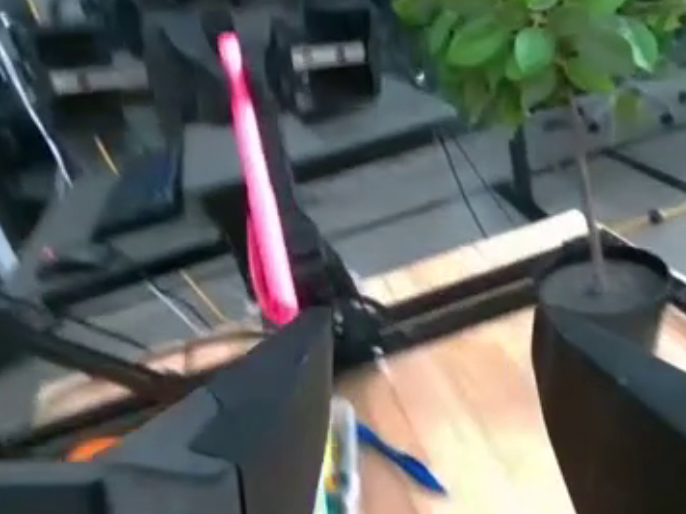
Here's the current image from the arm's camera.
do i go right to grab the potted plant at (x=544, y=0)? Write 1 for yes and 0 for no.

1

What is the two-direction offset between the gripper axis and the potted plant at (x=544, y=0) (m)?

right by 0.089 meters, up by 0.049 meters

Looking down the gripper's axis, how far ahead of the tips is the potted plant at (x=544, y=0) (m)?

approximately 0.318 meters

